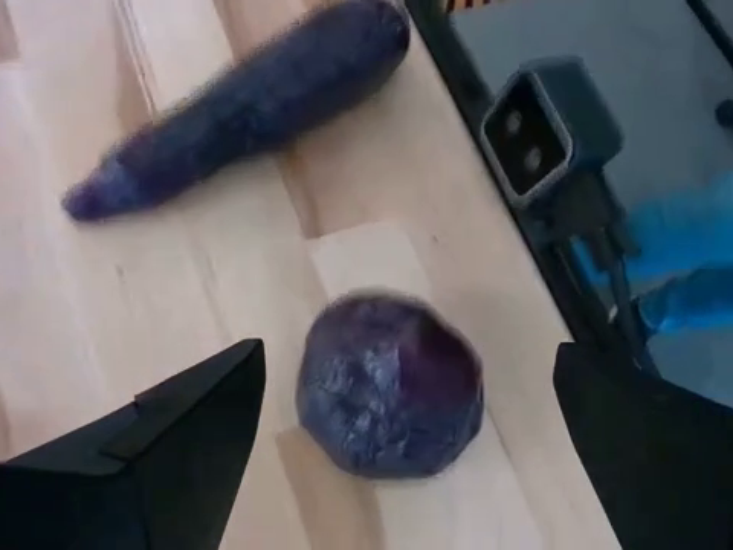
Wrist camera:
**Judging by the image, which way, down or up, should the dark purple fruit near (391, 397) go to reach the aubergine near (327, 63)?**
up

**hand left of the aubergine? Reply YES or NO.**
NO

